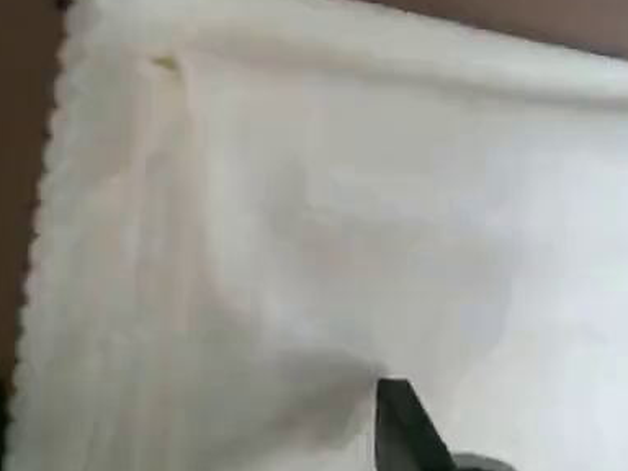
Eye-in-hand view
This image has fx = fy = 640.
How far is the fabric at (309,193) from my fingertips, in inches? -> 2.2 inches.
